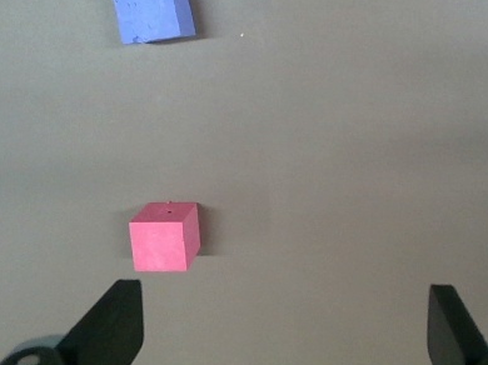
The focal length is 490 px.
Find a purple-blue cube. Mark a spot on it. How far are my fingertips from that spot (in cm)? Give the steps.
Where the fingertips would meet: at (286, 311), depth ≈ 16.4 cm
Purple-blue cube: at (153, 6), depth ≈ 48.3 cm
Ahead = object depth - fingertip depth = 48.3 - 16.4 = 31.9 cm
Right of the fingertips ≈ -15.3 cm
Down from the fingertips ≈ -18.3 cm
Distance = √(ahead² + right² + down²) = √(31.9² + (-15.3)² + (-18.3)²) = 39.8 cm
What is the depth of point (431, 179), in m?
0.571
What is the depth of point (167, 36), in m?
0.489
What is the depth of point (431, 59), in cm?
54.2
